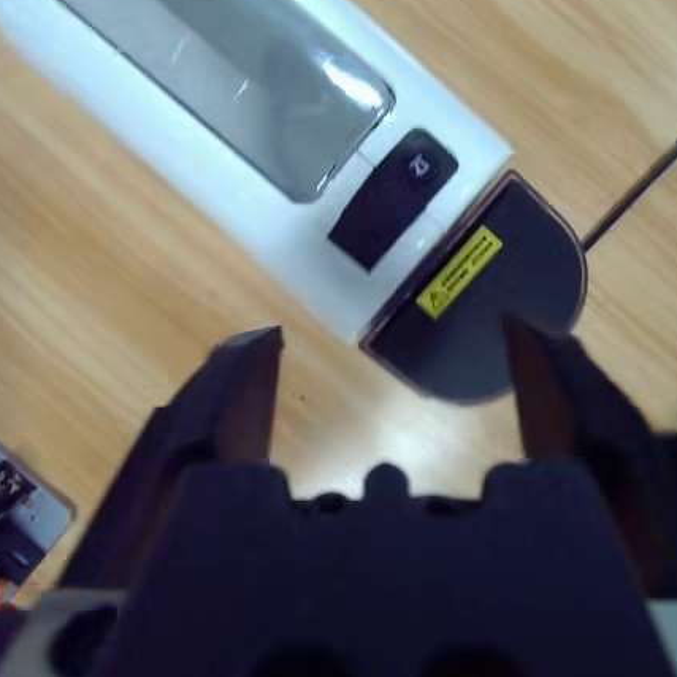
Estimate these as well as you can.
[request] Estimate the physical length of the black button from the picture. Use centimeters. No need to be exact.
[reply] 5 centimeters
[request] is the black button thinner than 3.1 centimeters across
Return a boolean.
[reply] True
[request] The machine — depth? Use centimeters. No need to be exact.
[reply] 16 centimeters
